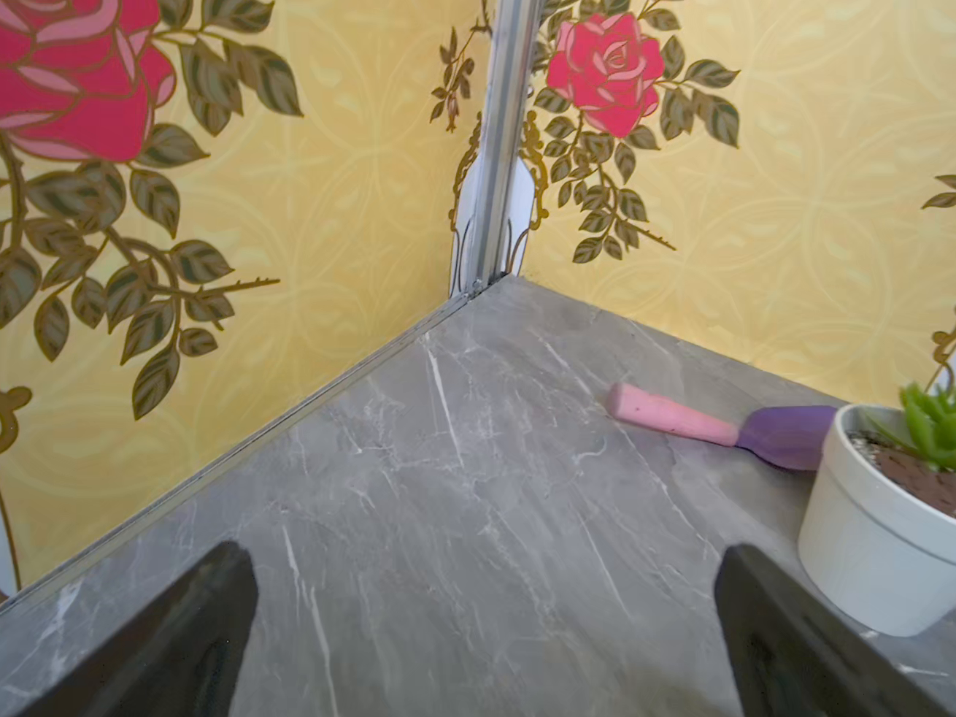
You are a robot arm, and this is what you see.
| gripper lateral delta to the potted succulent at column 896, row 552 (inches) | 8 right |
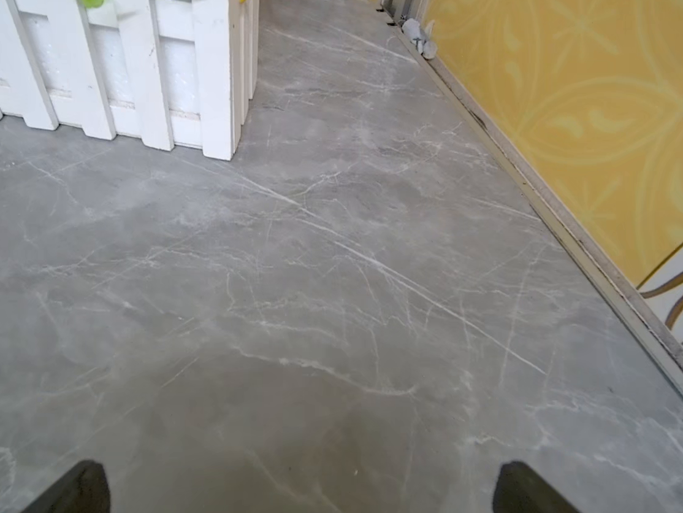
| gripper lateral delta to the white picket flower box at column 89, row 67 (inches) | 5 left |
